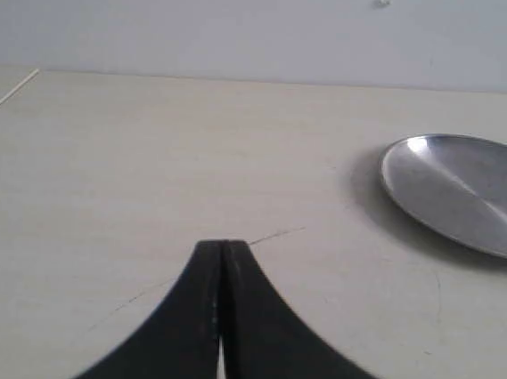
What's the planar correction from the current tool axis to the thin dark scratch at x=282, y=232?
right by 5.4 cm, then down by 13.2 cm
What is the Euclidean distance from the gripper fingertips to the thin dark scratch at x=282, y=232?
28.3 cm
